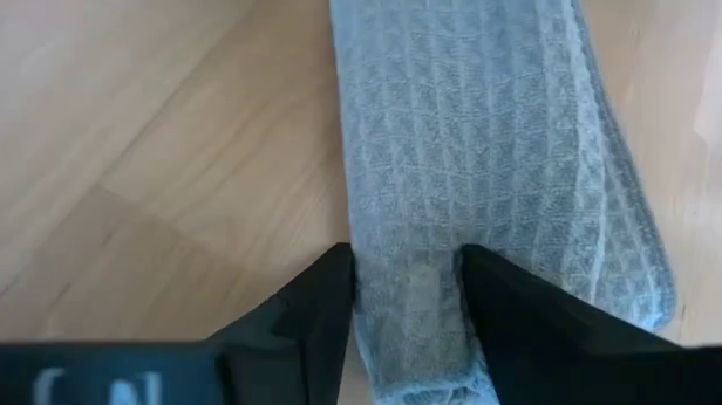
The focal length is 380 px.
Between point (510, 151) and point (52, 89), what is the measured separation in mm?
109

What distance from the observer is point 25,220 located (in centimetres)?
7.4

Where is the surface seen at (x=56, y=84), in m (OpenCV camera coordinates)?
(-0.064, -0.025, 0.079)

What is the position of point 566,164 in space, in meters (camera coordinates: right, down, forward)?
(0.054, -0.010, 0.100)

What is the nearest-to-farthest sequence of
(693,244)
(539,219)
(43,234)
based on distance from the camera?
1. (43,234)
2. (539,219)
3. (693,244)

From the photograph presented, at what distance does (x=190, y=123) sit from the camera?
8.8 centimetres

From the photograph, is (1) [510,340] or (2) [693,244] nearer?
(1) [510,340]

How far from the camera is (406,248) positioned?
9.9cm

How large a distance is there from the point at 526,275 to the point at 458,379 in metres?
0.031

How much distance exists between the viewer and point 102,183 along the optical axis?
0.263ft

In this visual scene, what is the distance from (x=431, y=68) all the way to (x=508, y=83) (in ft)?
0.071

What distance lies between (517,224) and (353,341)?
53 mm

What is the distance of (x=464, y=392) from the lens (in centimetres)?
9.5

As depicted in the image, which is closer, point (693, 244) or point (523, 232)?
point (523, 232)

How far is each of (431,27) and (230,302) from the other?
92 millimetres

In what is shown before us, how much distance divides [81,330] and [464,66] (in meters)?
0.112

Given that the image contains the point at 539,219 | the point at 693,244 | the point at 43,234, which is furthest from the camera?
the point at 693,244

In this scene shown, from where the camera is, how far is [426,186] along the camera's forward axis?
0.337 ft

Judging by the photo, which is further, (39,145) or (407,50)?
(407,50)

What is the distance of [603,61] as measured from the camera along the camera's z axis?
153 millimetres

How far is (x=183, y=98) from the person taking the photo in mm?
88

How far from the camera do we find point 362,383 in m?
0.099

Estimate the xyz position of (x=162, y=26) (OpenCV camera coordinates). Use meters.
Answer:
(-0.046, -0.041, 0.088)
